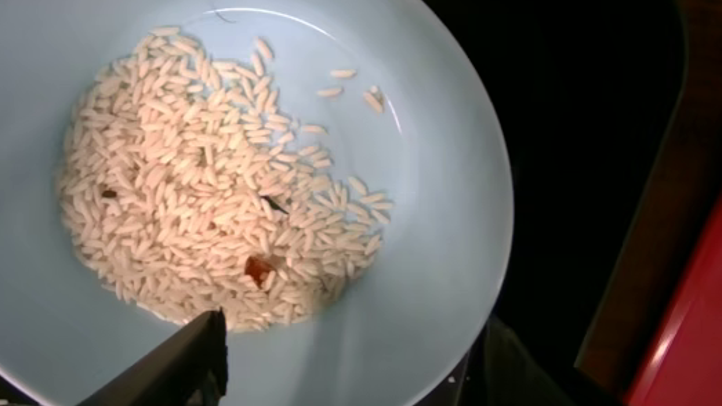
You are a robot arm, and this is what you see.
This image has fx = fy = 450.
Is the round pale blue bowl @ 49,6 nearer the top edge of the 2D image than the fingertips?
Yes

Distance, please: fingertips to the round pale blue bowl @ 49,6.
Roughly 9.5 centimetres

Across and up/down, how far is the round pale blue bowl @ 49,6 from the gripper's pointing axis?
Left by 6.4 centimetres, up by 6.3 centimetres

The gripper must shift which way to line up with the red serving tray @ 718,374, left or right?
Right

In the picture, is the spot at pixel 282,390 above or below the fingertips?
Below

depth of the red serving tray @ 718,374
Roughly 15.7 centimetres

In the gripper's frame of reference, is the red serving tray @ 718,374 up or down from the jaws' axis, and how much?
Down by 6.0 centimetres

